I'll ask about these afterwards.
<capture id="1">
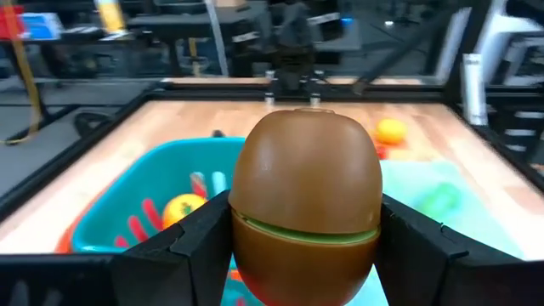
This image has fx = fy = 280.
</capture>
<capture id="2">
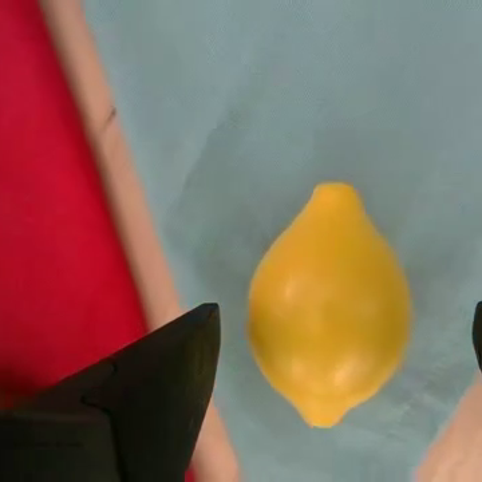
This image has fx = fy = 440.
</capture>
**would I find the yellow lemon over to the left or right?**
Right

